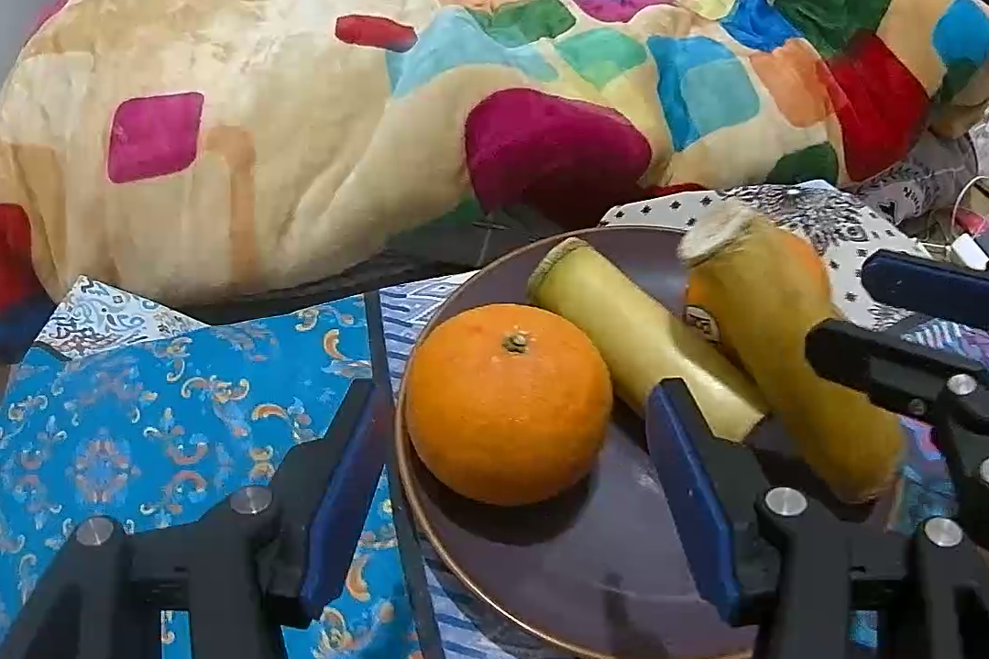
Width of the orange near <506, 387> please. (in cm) ~6.3 cm
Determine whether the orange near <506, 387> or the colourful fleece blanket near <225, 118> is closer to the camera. the orange
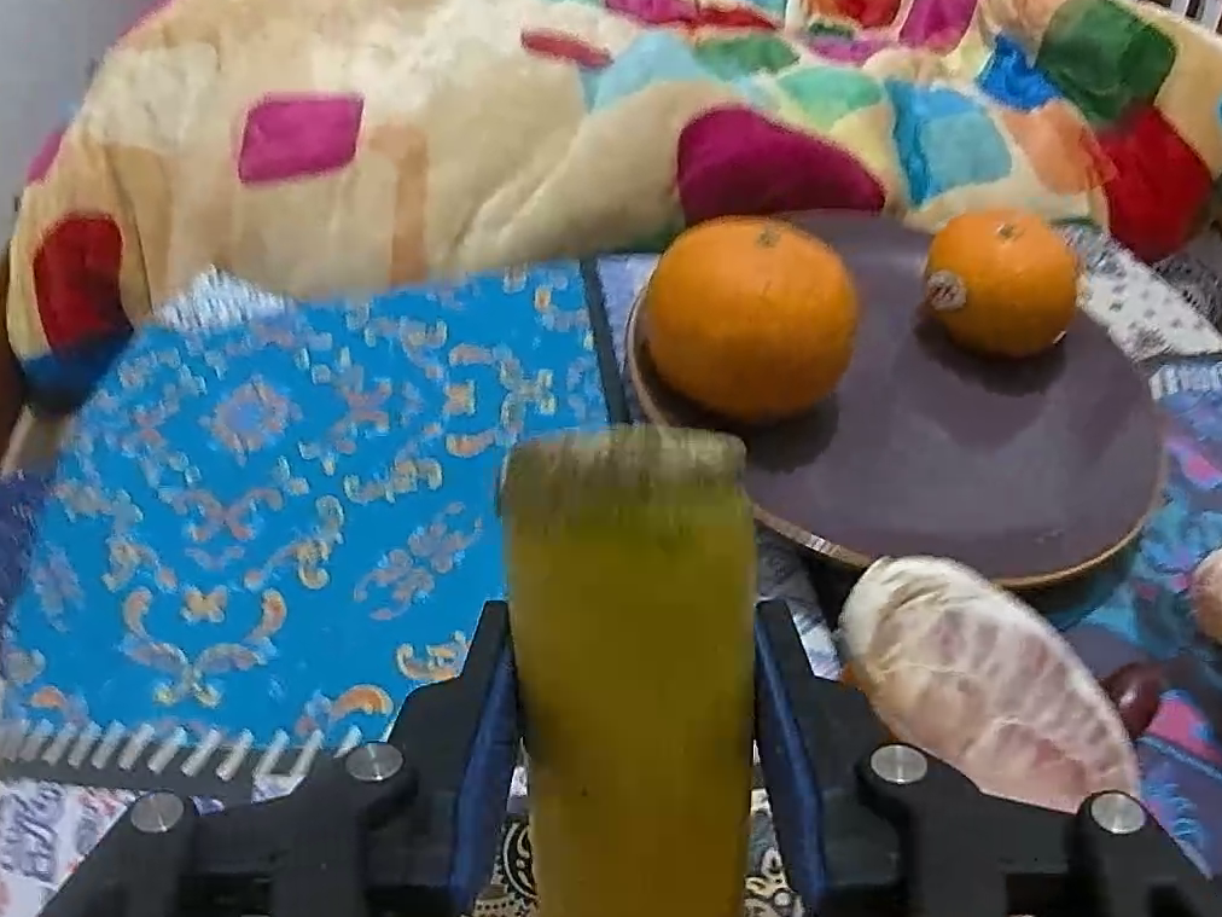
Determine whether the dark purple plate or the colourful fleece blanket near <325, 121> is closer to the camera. the dark purple plate
